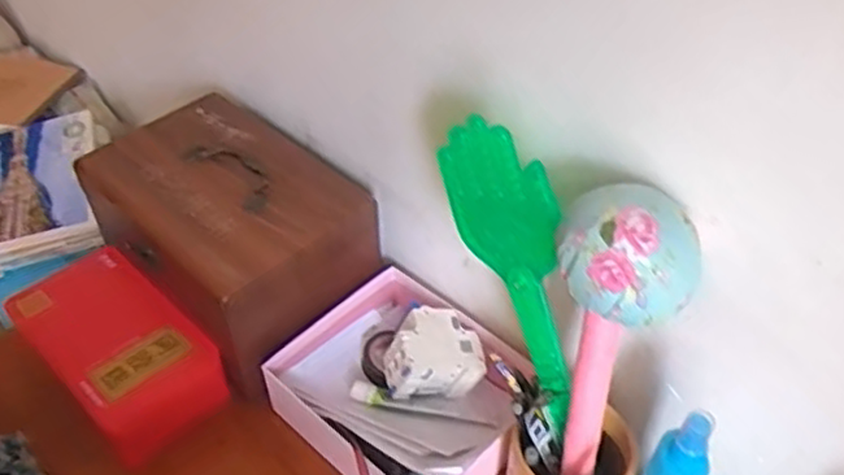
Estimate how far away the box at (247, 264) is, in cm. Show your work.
Opposite edges: (76, 173), (265, 393)
Actual size ≈ 28.5 cm
Size in the image = sqrt((265 - 76)^2 + (393 - 173)^2) = 290 px
Focal length ≈ 770 px
Depth = focal length * actual size / size in the image = 770 * 28.5 / 290 = 75.7 cm
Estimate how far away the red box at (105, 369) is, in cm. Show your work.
Opposite edges: (60, 270), (187, 425)
Actual size ≈ 19.0 cm
Size in the image = sqrt((187 - 60)^2 + (425 - 270)^2) = 200 px
Depth = focal length * actual size / size in the image = 770 * 19.0 / 200 = 73.2 cm
